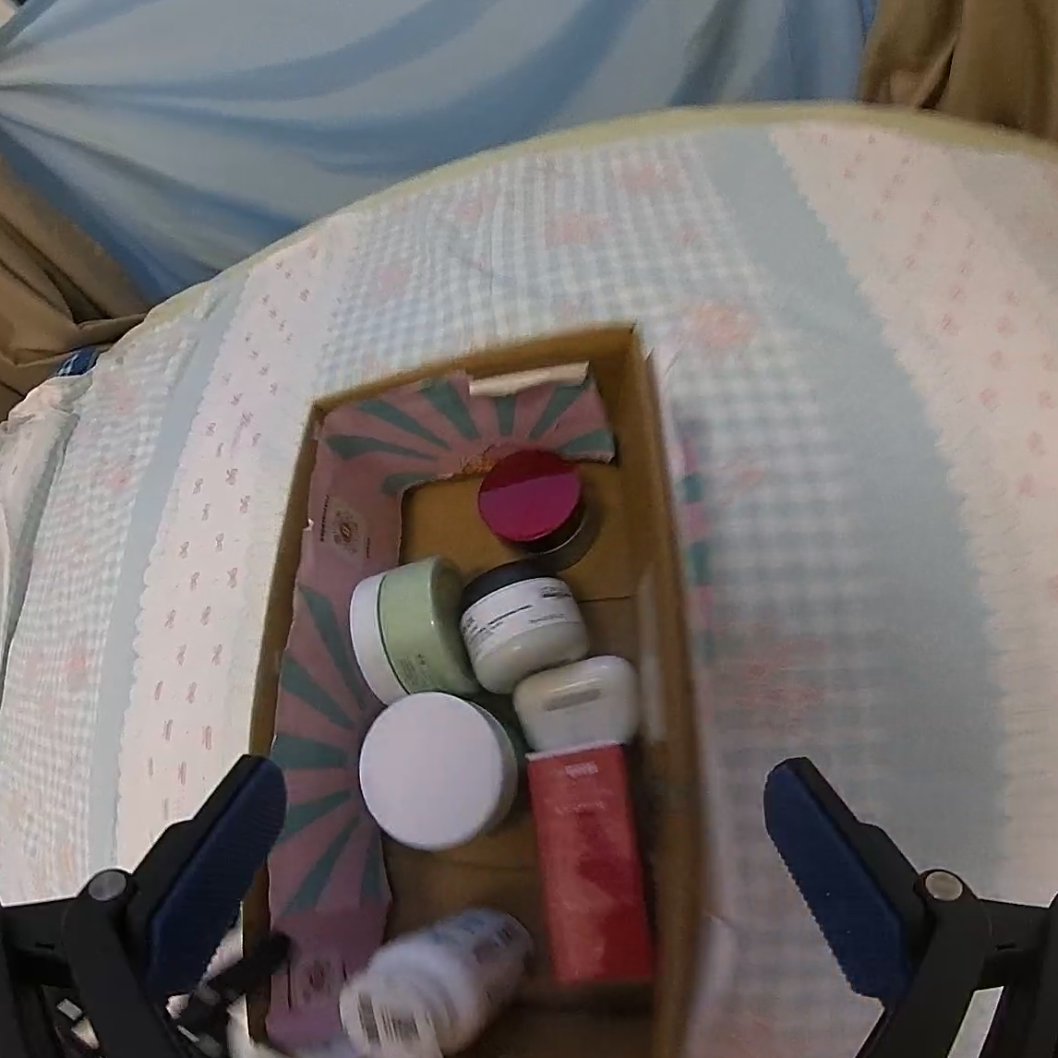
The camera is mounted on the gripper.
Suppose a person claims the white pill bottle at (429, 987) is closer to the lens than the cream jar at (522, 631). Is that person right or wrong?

right

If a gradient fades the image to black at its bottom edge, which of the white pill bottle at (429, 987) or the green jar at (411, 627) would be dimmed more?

the white pill bottle

